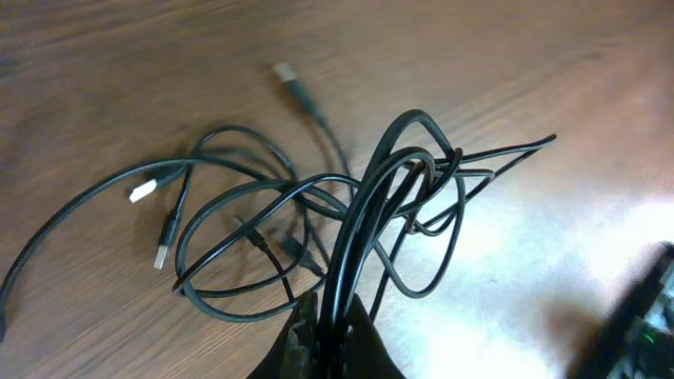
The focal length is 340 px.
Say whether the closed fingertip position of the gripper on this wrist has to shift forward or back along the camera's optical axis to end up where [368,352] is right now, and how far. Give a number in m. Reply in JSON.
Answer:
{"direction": "back", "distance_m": 0.032}

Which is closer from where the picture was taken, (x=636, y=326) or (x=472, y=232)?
(x=472, y=232)

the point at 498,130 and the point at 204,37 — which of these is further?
the point at 498,130

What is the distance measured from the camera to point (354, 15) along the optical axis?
10.29 inches

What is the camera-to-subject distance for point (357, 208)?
0.288 ft

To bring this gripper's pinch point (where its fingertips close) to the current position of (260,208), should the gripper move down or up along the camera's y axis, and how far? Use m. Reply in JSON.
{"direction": "up", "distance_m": 0.021}

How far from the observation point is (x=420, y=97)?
29.2 centimetres

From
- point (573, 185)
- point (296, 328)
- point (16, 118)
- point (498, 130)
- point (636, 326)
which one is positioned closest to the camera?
point (296, 328)

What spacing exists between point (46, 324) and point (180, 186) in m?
0.10

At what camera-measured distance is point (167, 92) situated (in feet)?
0.66

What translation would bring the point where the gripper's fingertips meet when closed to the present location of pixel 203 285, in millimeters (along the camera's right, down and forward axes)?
(-82, 25, 115)

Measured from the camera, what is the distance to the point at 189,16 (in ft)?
0.68

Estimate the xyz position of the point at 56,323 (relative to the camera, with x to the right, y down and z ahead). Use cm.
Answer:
(-14.7, 7.0, 17.7)

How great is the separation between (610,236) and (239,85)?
49.1cm

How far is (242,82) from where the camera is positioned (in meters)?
0.22

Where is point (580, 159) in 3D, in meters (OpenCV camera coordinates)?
(0.294, -0.037, 0.409)

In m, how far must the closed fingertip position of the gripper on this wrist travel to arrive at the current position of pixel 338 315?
0.01

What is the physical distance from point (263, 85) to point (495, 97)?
0.23 metres

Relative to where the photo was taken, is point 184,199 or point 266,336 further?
point 266,336

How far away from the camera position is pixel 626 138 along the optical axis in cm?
46.2

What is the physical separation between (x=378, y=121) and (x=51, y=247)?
0.728 ft

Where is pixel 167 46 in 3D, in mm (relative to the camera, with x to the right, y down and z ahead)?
(-101, -85, 202)

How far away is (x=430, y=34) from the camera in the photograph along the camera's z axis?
29.7 centimetres

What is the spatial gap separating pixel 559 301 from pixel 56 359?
45.6 centimetres

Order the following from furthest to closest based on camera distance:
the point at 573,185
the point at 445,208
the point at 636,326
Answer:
the point at 636,326 → the point at 573,185 → the point at 445,208

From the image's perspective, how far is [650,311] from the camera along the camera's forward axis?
0.44 meters

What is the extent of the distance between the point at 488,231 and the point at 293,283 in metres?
0.20
